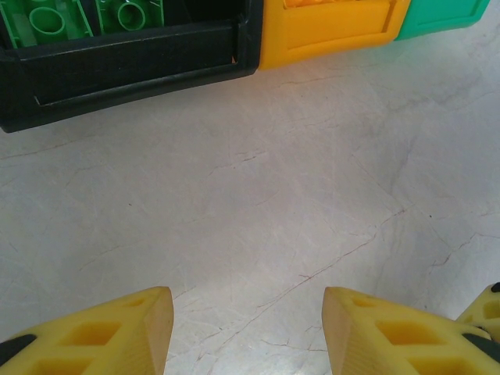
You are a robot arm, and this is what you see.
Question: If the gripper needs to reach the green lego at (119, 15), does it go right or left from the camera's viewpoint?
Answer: left

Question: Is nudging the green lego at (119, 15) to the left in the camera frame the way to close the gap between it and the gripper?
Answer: no

